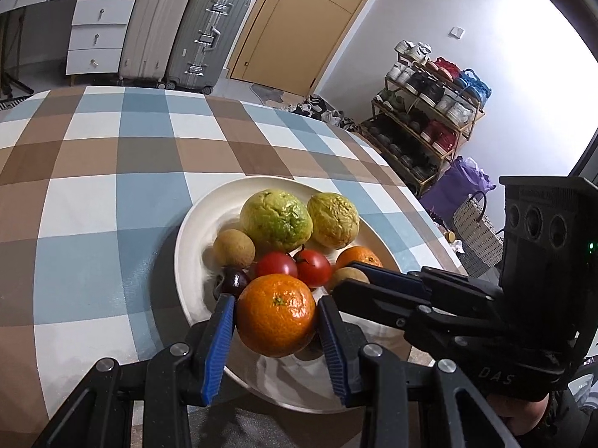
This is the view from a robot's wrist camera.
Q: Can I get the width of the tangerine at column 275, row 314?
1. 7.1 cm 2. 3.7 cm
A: 2
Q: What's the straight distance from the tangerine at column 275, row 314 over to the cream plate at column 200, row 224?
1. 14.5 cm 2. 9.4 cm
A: 2
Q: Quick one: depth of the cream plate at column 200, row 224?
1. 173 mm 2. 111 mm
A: 1
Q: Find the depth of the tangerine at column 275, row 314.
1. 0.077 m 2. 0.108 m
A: 2
